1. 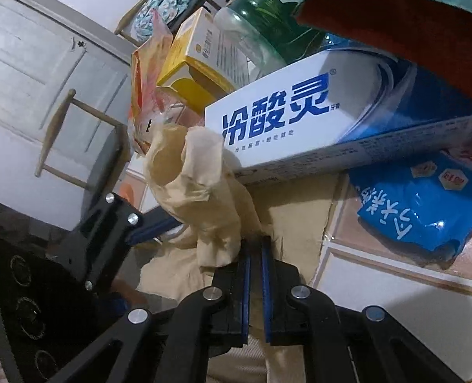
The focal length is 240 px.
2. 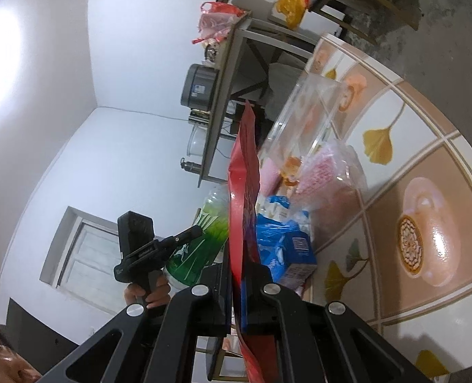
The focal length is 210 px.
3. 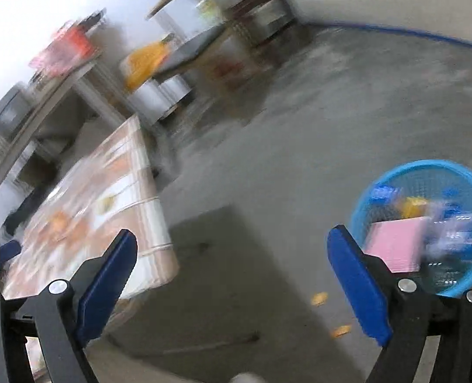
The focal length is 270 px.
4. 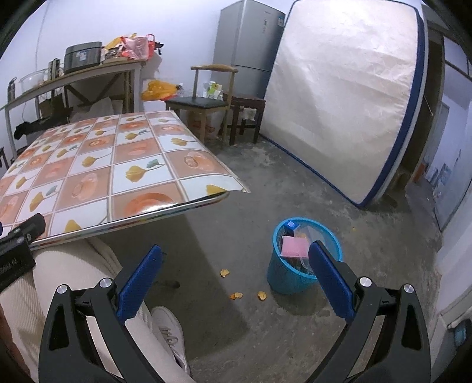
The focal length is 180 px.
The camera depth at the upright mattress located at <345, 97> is 41 inches.
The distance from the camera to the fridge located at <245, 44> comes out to 57 inches.
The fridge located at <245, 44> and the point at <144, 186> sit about 80 inches from each other.
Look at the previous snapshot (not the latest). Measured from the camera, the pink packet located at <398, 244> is 13 inches away.
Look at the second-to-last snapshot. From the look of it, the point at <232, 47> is 55 inches from the camera.
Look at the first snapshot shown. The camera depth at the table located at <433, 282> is 3 inches.
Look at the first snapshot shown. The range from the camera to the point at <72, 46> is 47 inches.
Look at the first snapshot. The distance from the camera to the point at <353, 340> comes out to 2 inches.
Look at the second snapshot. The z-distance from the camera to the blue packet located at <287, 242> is 8 inches.
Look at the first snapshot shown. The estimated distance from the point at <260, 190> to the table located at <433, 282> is 4 inches.
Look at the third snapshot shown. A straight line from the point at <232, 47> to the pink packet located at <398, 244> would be 57 inches long.
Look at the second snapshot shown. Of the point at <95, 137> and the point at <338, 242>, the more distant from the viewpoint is the point at <95, 137>.
